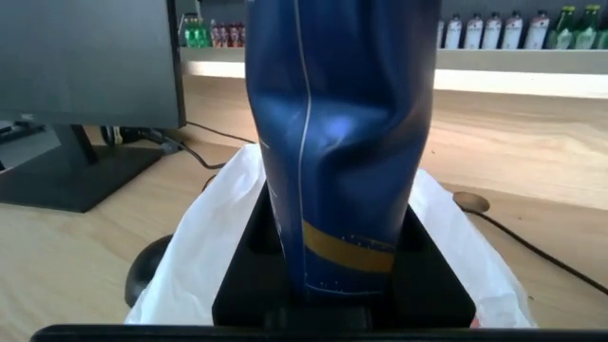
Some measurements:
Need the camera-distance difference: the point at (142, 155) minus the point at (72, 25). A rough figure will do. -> 0.15m
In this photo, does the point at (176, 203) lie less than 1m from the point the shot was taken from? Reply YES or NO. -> YES
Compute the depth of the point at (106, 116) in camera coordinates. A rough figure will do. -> 0.42m
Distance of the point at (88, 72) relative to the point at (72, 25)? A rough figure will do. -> 0.06m
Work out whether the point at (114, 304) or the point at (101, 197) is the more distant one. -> the point at (101, 197)
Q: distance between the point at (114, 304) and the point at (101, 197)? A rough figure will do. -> 0.21m
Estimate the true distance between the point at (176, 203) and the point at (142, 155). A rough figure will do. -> 0.17m
